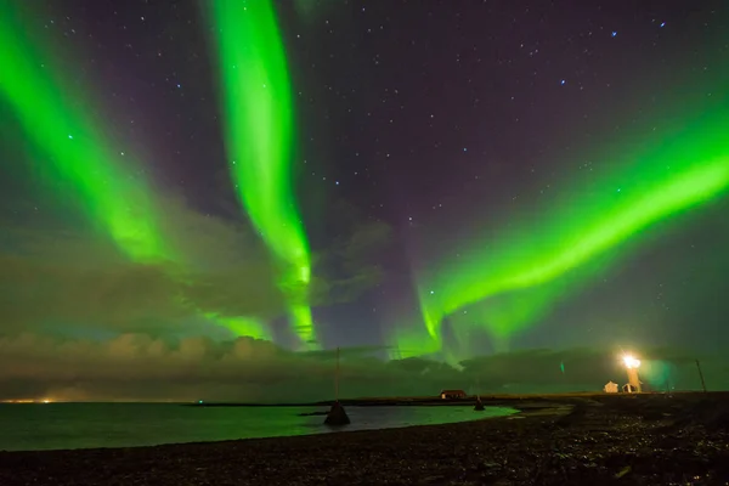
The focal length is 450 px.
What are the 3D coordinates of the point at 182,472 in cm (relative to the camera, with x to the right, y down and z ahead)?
(-890, 1122, 2191)

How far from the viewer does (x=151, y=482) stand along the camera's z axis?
19.1 metres

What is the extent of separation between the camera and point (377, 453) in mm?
26422

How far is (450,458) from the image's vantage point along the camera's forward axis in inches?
885

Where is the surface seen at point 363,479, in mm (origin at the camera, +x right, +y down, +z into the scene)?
(-24, 9417, 17812)

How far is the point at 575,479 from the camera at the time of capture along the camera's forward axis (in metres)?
13.0

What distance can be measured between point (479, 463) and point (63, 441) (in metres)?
57.6

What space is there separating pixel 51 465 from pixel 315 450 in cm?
1476

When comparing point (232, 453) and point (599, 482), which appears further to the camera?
point (232, 453)

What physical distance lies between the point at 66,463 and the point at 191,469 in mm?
8313

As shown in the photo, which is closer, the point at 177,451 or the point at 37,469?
the point at 37,469

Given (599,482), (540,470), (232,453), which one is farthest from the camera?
(232,453)

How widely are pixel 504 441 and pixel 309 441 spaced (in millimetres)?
15270

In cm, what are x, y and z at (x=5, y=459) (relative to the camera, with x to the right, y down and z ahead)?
(-2076, 1254, 2584)

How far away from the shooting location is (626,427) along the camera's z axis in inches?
1476

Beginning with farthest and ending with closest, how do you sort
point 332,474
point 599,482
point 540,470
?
point 332,474 > point 540,470 > point 599,482

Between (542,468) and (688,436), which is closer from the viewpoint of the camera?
(542,468)

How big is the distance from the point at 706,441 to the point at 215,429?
65.2 m

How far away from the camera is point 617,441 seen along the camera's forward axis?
26.4 meters

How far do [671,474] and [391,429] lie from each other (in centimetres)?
3676

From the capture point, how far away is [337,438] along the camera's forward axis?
38344 millimetres

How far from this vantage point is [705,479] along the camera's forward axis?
41.0 ft

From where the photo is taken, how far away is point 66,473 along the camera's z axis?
2197 centimetres
